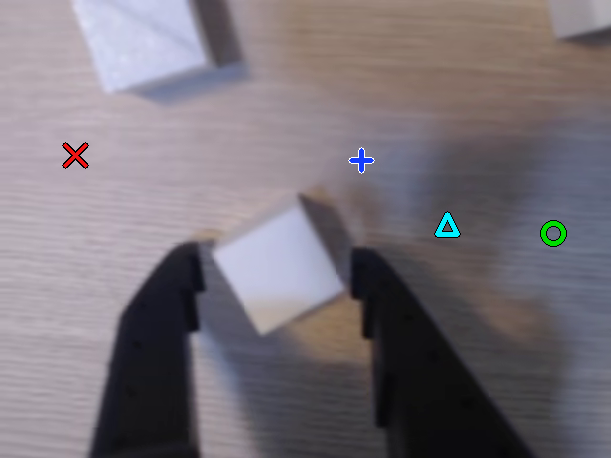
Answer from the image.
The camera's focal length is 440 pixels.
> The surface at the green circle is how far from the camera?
Approximately 130 mm.
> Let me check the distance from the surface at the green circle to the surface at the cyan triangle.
Best guess: 42 mm.
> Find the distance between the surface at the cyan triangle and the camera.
I'd say 130 mm.
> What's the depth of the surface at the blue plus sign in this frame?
It's roughly 127 mm from the lens.
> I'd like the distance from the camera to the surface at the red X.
The surface at the red X sits about 117 mm away.
